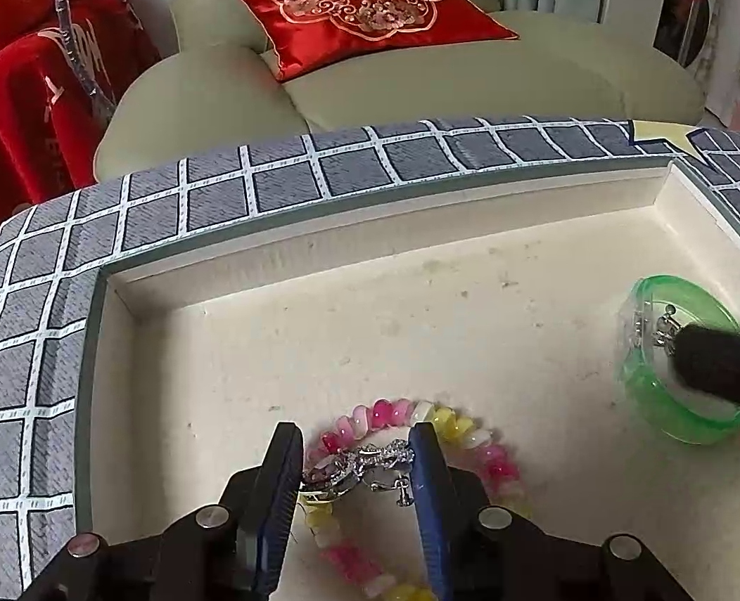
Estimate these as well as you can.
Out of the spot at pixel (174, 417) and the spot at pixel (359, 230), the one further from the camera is the spot at pixel (359, 230).
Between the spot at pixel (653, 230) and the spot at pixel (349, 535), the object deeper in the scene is the spot at pixel (653, 230).
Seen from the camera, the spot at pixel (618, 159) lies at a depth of 19cm.
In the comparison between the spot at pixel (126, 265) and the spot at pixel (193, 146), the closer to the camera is the spot at pixel (126, 265).
